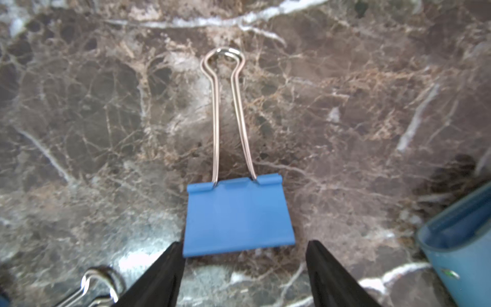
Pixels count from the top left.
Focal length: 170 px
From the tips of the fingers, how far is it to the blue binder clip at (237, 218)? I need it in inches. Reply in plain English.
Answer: Distance from the fingertips to the blue binder clip at (237, 218): 1.0 inches.
